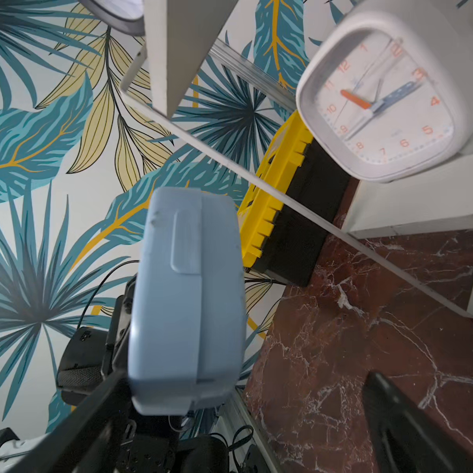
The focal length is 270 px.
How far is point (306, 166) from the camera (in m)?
0.56
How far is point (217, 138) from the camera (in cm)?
72.9
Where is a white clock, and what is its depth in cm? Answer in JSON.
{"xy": [397, 84], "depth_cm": 14.6}
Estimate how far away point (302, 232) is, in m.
0.56
